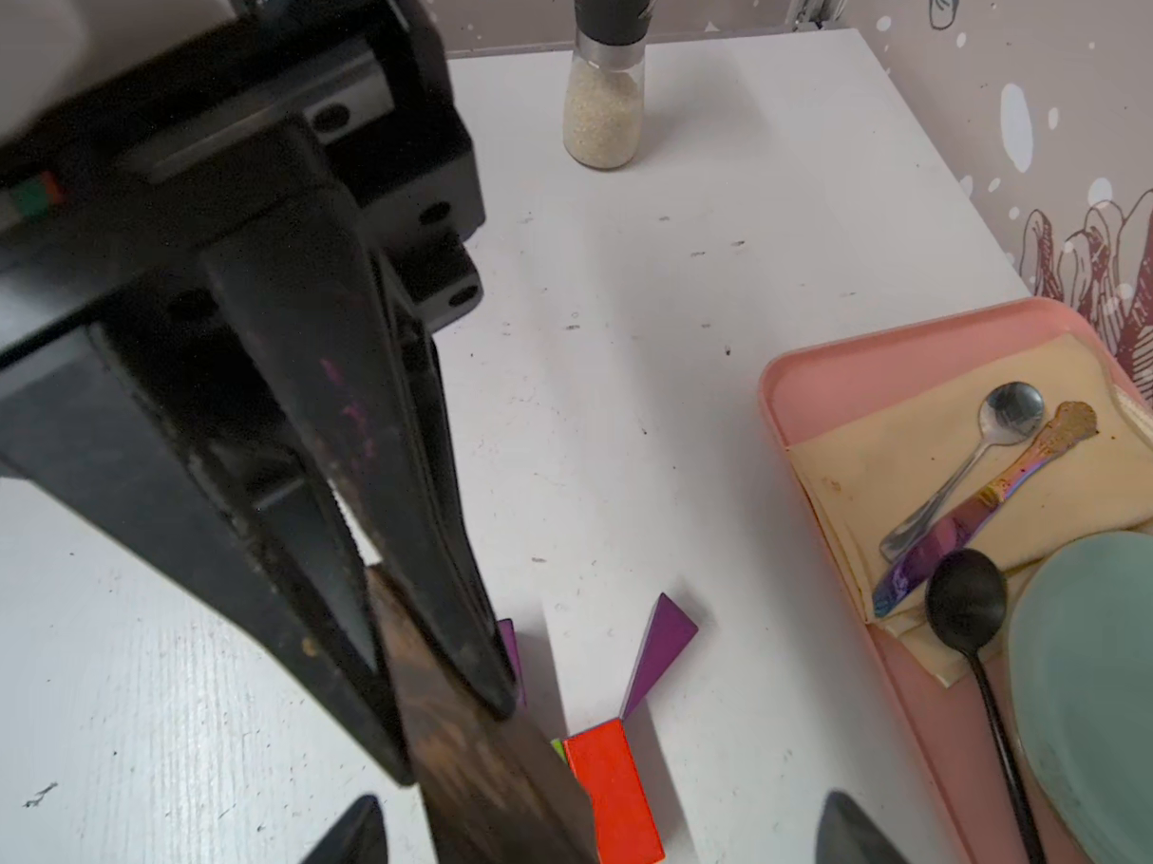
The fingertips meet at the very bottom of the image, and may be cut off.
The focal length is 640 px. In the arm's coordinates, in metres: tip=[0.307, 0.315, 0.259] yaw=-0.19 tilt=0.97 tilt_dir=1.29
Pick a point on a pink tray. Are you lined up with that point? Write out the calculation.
Pink tray: at (829, 371)
Spot straight below the gripper: (602, 825)
Gap right in the image ≈ 0.186 m
Gap up in the image ≈ 0.262 m
Image right, in the arm's axes = (cos(yaw), sin(yaw)) = (cos(-0.19), sin(-0.19)) = (0.982, -0.189)
Image up, in the arm's axes = (-sin(yaw), cos(yaw)) = (0.189, 0.982)
Move = gap right * image right + gap up * image up = 0.186 * (0.982, -0.189) + 0.262 * (0.189, 0.982) = (0.232, 0.222) m
Target = tip + move = (0.307, 0.315) + (0.232, 0.222) = (0.539, 0.537) m
Distance to move = sqrt(0.232^2 + 0.222^2) = 0.321 m
Lined up (within 0.02 m)? 0.321 >= 0.02, so no
